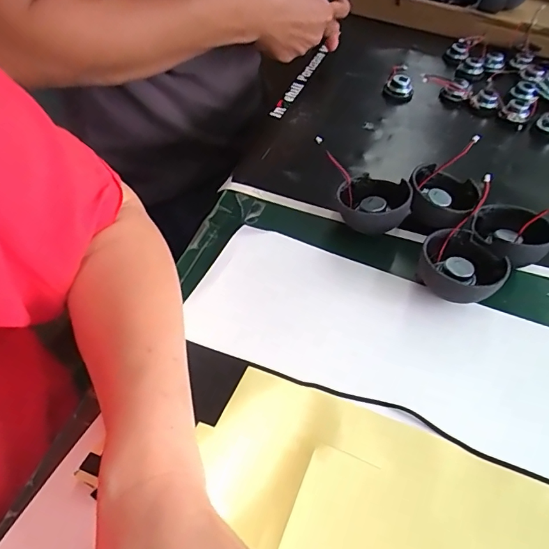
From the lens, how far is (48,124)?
0.255 meters

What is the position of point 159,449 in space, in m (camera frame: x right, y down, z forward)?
(-0.049, 0.075, 0.193)

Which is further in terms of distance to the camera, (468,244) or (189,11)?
(189,11)

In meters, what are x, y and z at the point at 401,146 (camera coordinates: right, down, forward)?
(0.140, -0.141, 0.496)

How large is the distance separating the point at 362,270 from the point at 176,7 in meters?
0.313

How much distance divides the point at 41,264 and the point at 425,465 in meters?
0.256

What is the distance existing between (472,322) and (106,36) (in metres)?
0.422

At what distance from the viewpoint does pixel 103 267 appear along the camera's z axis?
0.280m

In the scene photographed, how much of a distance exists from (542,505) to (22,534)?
0.283 m

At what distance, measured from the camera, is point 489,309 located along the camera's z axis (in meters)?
0.348

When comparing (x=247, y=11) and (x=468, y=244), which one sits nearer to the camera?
(x=468, y=244)

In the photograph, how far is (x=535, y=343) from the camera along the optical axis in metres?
0.344

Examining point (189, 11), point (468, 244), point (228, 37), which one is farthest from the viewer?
point (228, 37)

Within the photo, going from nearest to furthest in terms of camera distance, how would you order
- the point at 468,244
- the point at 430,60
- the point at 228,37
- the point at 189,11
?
1. the point at 468,244
2. the point at 189,11
3. the point at 228,37
4. the point at 430,60

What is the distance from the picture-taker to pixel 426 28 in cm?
72.0

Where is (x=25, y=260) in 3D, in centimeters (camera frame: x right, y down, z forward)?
(-14.4, -0.8, 26.0)

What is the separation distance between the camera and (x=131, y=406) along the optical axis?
0.208 metres

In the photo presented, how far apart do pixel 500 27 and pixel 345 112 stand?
342 millimetres

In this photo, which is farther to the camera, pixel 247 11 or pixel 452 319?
pixel 247 11

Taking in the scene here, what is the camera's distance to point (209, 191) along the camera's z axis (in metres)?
0.632

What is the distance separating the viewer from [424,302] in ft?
1.185

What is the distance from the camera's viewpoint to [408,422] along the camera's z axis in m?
0.282
